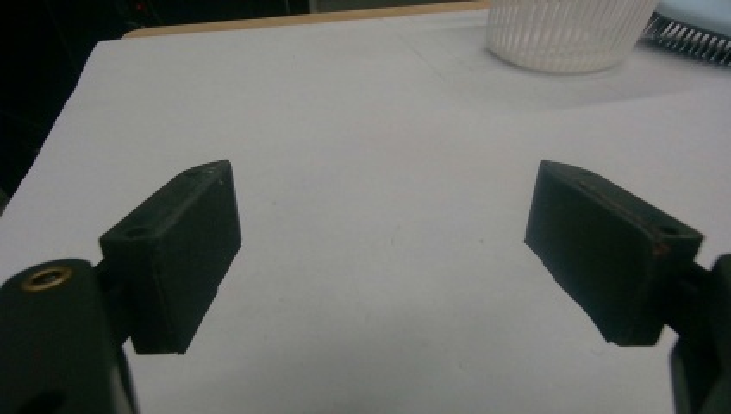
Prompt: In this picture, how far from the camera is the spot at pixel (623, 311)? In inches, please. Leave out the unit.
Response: 2.9

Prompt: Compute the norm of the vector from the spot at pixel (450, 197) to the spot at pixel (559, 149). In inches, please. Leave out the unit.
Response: 3.5

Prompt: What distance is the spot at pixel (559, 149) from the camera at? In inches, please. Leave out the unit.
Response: 9.0

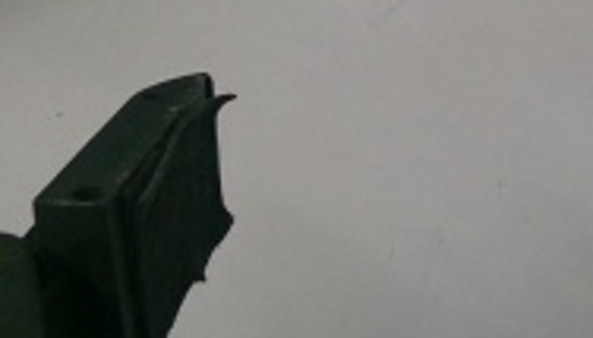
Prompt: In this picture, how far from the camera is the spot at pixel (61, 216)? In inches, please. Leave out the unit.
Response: 2.9

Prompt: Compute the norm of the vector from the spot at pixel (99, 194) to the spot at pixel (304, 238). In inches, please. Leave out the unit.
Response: 4.2

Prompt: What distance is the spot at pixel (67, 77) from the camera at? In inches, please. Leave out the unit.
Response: 10.1

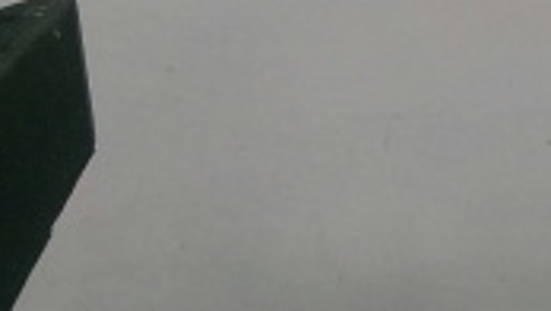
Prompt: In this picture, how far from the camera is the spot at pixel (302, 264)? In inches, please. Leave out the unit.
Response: 5.9

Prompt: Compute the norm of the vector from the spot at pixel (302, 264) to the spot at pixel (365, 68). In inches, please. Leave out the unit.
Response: 2.5

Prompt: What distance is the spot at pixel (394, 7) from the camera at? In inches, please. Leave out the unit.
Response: 8.1

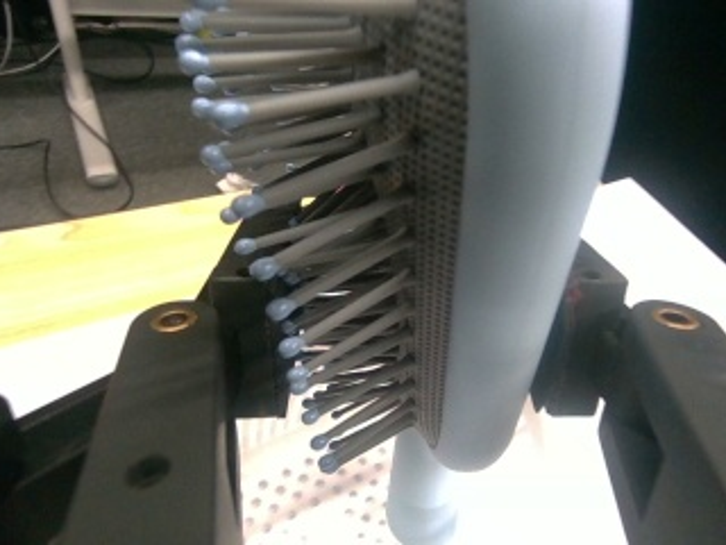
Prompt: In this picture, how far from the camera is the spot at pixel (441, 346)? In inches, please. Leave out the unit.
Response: 3.1

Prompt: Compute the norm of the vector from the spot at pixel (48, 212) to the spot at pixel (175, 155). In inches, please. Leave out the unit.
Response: 13.7

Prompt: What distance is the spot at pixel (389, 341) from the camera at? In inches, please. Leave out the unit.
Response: 3.3

